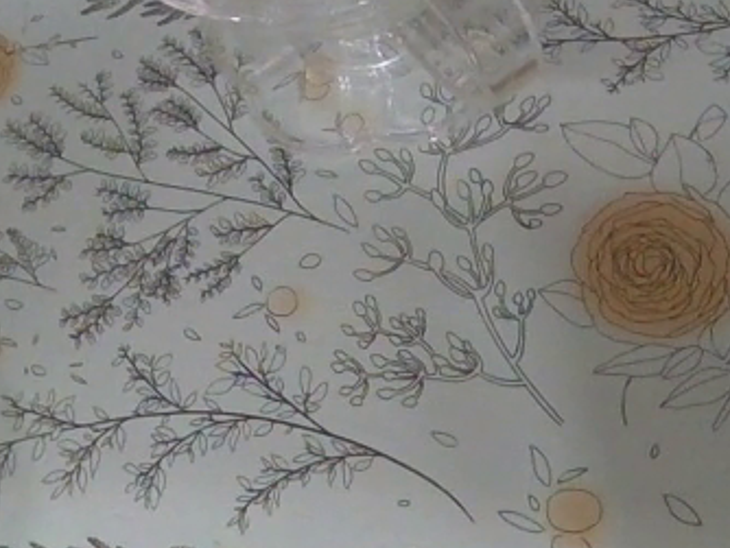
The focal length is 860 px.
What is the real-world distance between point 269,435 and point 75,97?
0.13m

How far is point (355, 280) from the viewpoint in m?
0.24

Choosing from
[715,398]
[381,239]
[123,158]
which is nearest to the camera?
[715,398]

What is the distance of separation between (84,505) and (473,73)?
0.542 feet

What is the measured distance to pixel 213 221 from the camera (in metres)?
0.25

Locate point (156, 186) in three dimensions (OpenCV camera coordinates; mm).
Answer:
(-64, -27, 258)

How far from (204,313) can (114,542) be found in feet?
0.23

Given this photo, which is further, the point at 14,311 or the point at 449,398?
the point at 14,311

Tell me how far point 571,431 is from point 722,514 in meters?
0.04

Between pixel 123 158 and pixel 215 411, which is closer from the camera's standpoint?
pixel 215 411

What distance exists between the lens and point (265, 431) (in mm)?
231

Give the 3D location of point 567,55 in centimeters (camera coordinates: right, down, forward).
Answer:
(5.4, -5.9, 24.7)

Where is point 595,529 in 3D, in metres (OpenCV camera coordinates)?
(0.055, 0.062, 0.211)

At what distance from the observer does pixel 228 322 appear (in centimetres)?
24.2

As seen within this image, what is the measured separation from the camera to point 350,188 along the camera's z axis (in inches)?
9.72

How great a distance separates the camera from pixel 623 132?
23.8 cm

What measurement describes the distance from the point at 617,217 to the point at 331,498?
104mm

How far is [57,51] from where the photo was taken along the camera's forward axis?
10.98 inches

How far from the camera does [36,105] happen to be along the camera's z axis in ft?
0.90

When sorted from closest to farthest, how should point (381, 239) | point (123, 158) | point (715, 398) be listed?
point (715, 398), point (381, 239), point (123, 158)

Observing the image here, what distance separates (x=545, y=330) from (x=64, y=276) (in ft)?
0.47

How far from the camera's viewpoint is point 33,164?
26.8 cm
